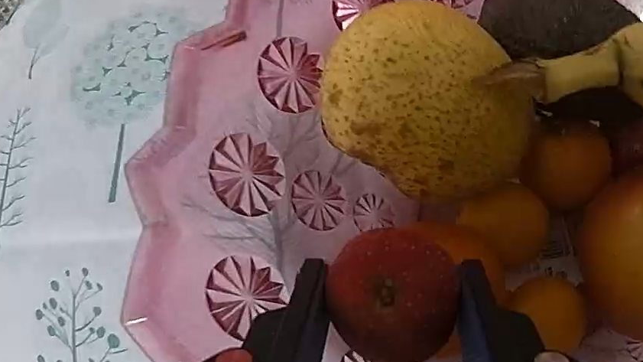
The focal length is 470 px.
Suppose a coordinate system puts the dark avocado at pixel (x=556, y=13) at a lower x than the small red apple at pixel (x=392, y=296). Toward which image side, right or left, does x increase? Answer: Left
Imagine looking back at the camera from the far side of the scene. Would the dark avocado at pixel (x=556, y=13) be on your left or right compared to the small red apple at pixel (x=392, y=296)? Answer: Left
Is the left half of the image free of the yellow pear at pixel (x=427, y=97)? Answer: Yes
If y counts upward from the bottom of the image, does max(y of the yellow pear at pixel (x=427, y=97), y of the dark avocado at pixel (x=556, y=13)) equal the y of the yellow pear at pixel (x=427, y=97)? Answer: No
